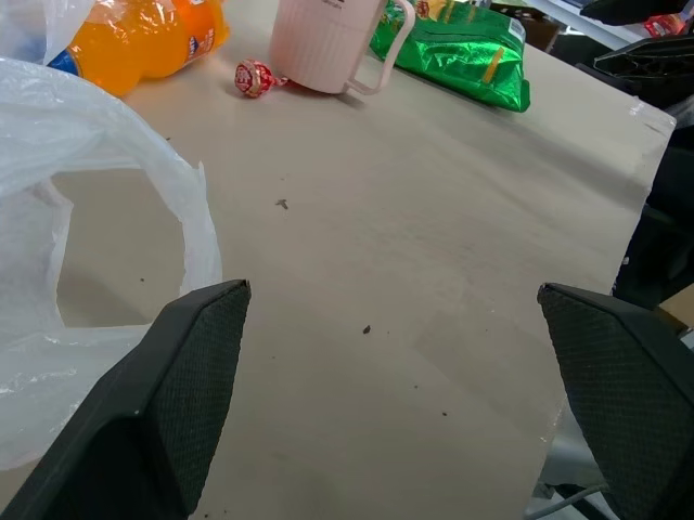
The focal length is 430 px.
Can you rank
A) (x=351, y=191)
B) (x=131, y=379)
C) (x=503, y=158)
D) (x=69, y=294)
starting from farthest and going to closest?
(x=503, y=158)
(x=351, y=191)
(x=69, y=294)
(x=131, y=379)

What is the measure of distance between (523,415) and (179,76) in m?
0.292

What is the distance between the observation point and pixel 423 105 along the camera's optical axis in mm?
375

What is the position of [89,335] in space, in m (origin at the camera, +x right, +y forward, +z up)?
(-0.089, 0.146, -0.025)

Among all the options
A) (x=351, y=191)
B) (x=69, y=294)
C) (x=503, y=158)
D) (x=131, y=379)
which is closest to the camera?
(x=131, y=379)

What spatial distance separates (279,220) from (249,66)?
14.1 centimetres

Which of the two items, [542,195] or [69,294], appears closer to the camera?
[69,294]

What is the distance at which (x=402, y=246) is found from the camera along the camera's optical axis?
234mm

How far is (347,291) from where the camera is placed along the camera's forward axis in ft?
0.655

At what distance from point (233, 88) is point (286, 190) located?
0.113 metres

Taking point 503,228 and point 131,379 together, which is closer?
point 131,379

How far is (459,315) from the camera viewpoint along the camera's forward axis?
8.28 inches

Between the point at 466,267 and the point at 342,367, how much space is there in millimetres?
103

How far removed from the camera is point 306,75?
323mm

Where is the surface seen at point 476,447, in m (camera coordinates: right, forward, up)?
(0.050, 0.165, -0.072)

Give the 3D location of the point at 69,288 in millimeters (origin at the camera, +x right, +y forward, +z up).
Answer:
(-102, 156, -9)

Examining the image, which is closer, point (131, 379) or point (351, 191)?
point (131, 379)

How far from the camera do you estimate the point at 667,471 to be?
6.1 cm

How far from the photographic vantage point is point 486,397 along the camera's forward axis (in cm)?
18.3

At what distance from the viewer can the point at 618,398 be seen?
0.072 metres

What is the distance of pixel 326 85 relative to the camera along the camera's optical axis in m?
0.331

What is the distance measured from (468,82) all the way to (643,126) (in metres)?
0.263

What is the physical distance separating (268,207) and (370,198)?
0.211 ft
